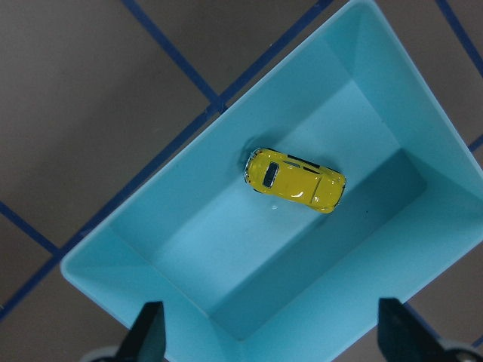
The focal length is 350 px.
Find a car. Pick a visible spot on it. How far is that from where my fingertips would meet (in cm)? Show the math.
Where the fingertips would meet: pixel (268, 307), depth ≈ 16.0 cm
Car: pixel (285, 176), depth ≈ 34.6 cm
Ahead = object depth - fingertip depth = 34.6 - 16.0 = 18.6 cm
Right of the fingertips ≈ 3.0 cm
Down from the fingertips ≈ -6.2 cm
Straight-line distance = √(ahead² + right² + down²) = √(18.6² + 3.0² + (-6.2)²) = 19.8 cm
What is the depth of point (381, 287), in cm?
33.7
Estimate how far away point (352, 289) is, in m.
0.364
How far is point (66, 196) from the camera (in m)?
0.372
